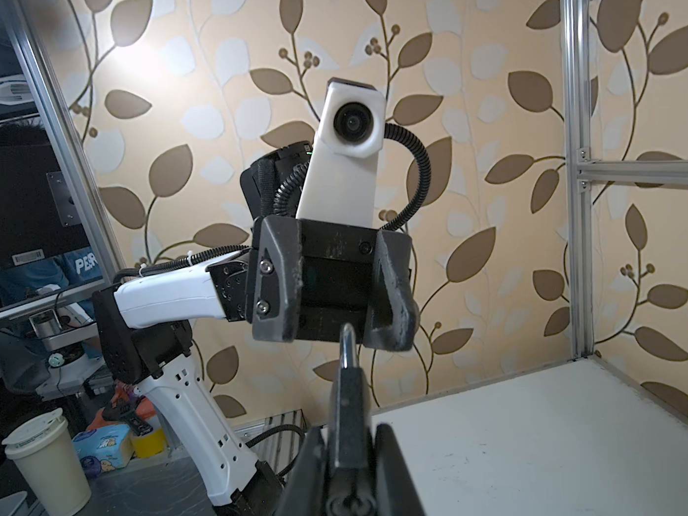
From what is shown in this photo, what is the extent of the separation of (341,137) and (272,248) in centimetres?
7.3

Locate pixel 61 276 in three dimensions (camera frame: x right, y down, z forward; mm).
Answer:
(-670, 42, 805)

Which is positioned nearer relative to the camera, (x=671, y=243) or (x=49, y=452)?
(x=671, y=243)

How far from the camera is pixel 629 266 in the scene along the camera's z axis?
2.192ft

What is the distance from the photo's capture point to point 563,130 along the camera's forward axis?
2.383 ft

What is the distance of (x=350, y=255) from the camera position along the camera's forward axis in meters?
0.205

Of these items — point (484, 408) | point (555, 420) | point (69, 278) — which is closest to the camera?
point (555, 420)

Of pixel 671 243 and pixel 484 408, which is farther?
pixel 484 408

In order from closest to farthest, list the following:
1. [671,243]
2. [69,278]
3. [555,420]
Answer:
[671,243] < [555,420] < [69,278]

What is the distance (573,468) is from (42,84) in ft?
3.702

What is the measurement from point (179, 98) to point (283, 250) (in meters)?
0.638

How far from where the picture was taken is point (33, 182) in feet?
2.364

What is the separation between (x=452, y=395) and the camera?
0.768m

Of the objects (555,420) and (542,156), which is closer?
(555,420)

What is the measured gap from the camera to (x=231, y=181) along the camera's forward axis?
697 millimetres

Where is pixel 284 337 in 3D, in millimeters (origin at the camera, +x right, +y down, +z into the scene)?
(-26, 34, 151)

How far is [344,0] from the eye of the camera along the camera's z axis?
0.635 m

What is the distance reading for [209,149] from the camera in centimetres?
67.9

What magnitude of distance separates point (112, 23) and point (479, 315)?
953 mm

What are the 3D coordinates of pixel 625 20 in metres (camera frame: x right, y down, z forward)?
(0.506, -0.400, 0.580)

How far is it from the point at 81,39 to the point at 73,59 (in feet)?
0.123

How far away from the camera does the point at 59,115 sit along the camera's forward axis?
0.636 metres

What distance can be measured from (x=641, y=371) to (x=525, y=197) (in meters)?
0.418
